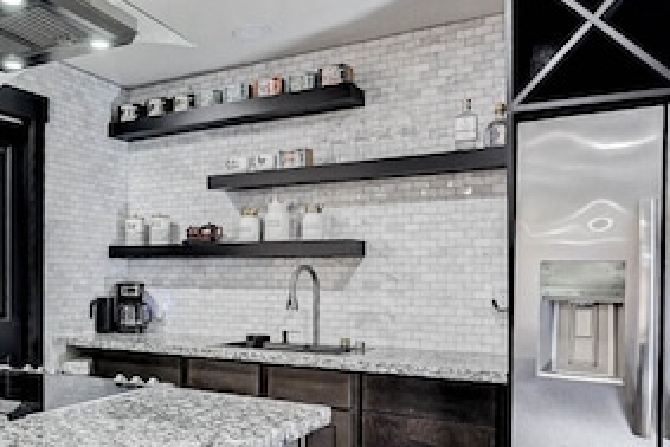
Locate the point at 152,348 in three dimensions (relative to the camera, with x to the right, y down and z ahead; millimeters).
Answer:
(-981, 676, 3590)

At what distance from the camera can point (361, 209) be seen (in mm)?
4024

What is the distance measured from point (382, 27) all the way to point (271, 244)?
129 cm

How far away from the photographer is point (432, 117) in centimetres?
393

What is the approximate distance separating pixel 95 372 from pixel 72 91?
5.75ft

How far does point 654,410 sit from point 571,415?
0.81 feet

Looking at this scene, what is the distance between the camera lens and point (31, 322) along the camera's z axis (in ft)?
12.3

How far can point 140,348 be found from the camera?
11.9ft

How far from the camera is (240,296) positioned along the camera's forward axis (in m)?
4.24

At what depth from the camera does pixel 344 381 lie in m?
3.23

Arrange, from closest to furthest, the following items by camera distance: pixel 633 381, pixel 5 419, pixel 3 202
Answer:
1. pixel 5 419
2. pixel 633 381
3. pixel 3 202

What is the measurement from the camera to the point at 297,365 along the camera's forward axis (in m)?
3.30

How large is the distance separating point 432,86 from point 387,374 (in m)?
1.60

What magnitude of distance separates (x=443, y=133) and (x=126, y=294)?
2.16 m

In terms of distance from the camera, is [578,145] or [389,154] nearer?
[578,145]

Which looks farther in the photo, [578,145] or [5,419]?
[578,145]

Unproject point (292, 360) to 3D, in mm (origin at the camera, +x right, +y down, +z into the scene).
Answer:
(-218, 657, 3319)

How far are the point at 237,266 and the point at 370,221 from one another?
2.84 ft

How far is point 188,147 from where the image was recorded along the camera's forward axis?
14.7 ft

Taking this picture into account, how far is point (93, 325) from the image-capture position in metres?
4.18

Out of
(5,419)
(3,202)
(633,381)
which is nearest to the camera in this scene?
(5,419)

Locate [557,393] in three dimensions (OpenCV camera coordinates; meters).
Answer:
(0.75, 0.62, 2.70)

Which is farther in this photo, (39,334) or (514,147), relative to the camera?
(39,334)
